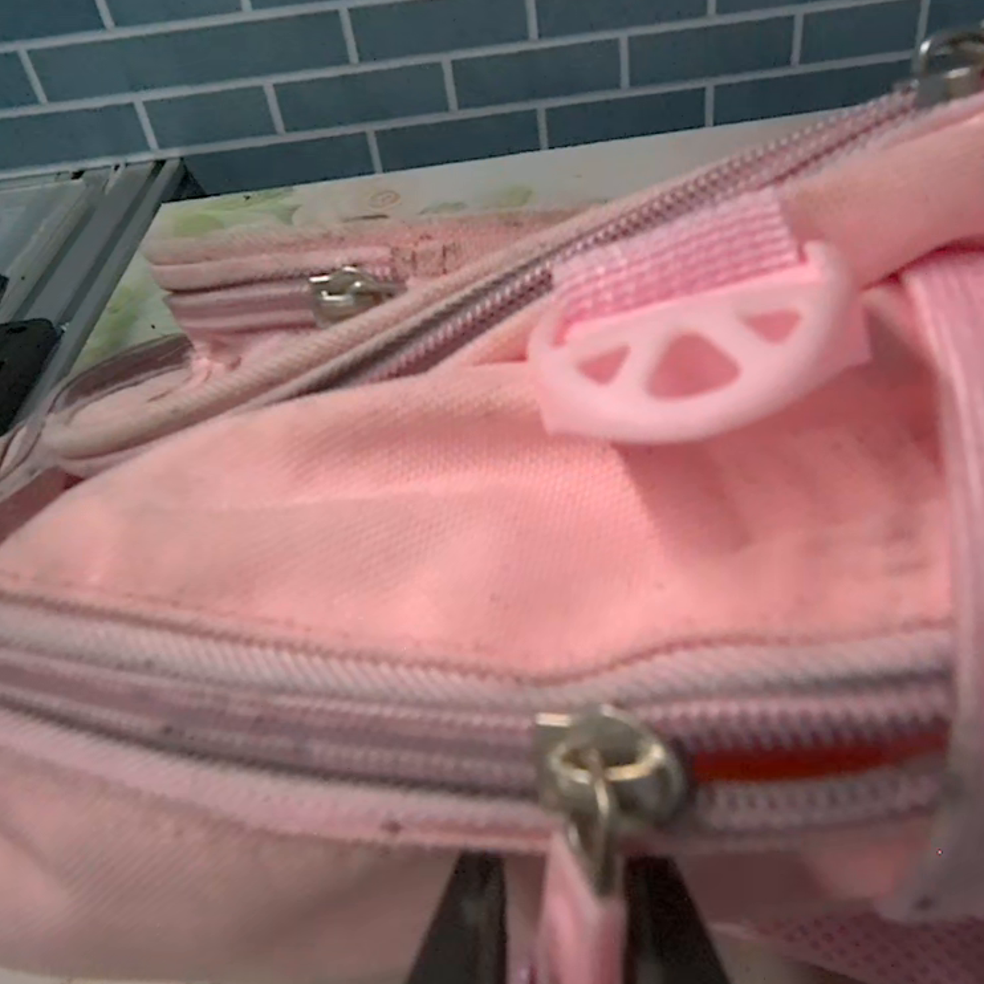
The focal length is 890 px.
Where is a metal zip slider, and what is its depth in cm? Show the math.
Pixel: (612, 777)
Edge pixels: (559, 814), (671, 747)
Size in pixels = sqrt((671 - 559)**2 + (814 - 747)**2) = 131 px
Real size ~ 1.1 cm
Distance = focal length * real size / size in pixels = 890 * 1.1 / 131 = 7.5 cm
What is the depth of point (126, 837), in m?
0.105
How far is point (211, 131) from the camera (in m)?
0.646
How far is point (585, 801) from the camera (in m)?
0.080
